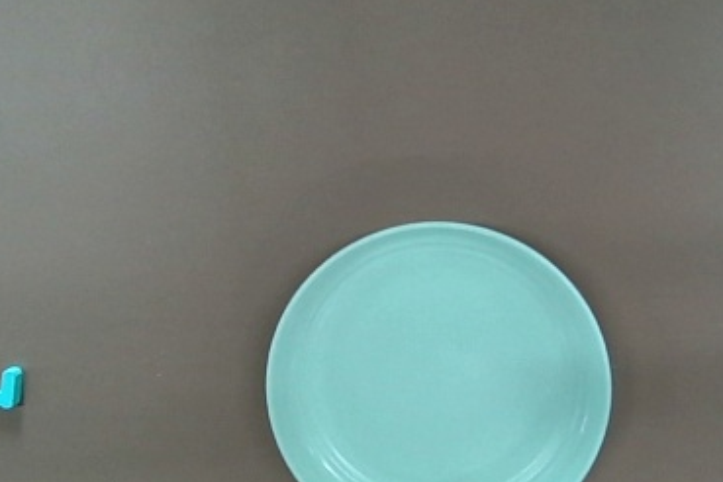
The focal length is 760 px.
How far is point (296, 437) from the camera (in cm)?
45.5
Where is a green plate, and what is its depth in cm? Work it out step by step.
Location: (437, 383)
Endpoints: (286, 464), (591, 311)
Span in the image = sqrt((591 - 286)**2 + (464 - 311)**2) = 341 px
Real span ~ 20.1 cm
Distance from the camera = focal length * real span / span in the image = 760 * 20.1 / 341 = 44.8 cm
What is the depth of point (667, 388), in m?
0.453
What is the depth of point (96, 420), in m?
0.479
